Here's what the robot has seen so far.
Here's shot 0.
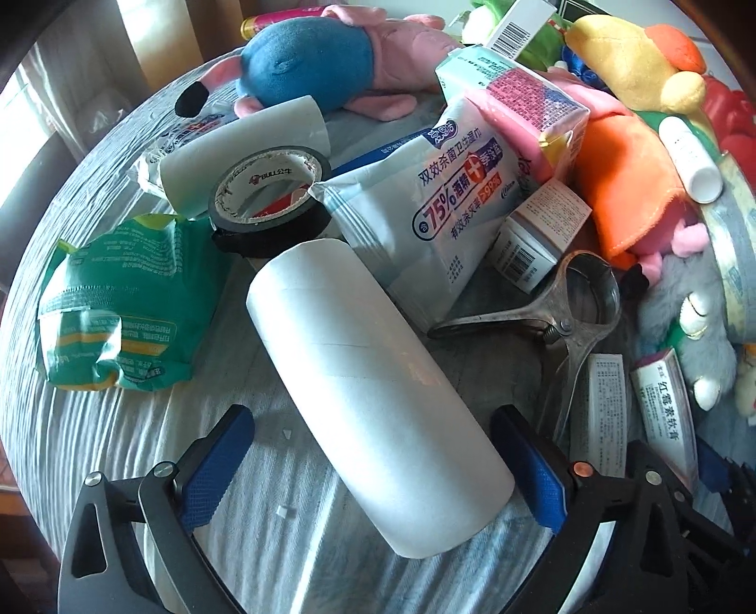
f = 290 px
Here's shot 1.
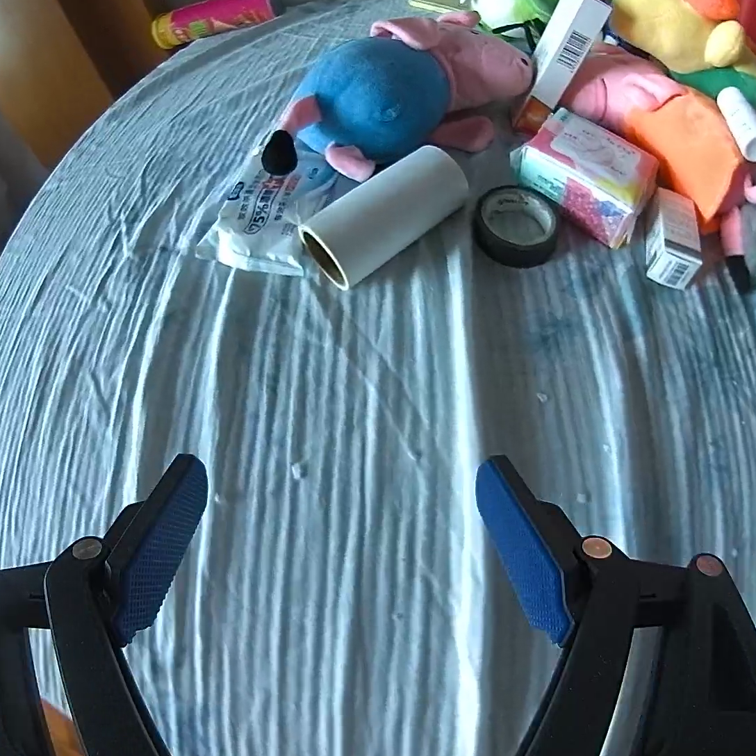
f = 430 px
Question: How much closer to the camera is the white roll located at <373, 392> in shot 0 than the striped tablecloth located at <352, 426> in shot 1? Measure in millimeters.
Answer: 141 mm.

